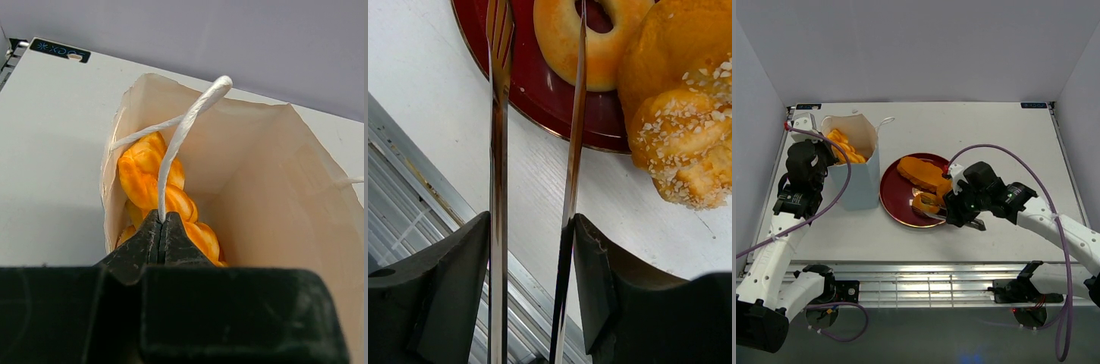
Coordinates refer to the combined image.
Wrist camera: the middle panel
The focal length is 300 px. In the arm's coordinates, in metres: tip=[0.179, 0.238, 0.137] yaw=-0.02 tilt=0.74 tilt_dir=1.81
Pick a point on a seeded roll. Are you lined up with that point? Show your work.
Seeded roll: pixel (711, 129)
Going straight down, the gripper lands at: (568, 181)
Offset right in the picture ≈ 0.079 m
Offset up in the picture ≈ 0.046 m
Picture right, in the arm's axes = (cos(yaw), sin(yaw)) = (cos(-0.02), sin(-0.02)) = (1.000, -0.020)
Picture up, in the arm's axes = (-sin(yaw), cos(yaw)) = (0.020, 1.000)
Move = offset right * picture right + offset up * picture up = 0.079 * (1.000, -0.020) + 0.046 * (0.020, 1.000) = (0.080, 0.044) m
Goal = tip + move = (0.179, 0.238) + (0.080, 0.044) = (0.259, 0.282) m
Distance to move = sqrt(0.080^2 + 0.044^2) = 0.091 m
Lined up (within 0.02 m)? 0.091 >= 0.02, so no
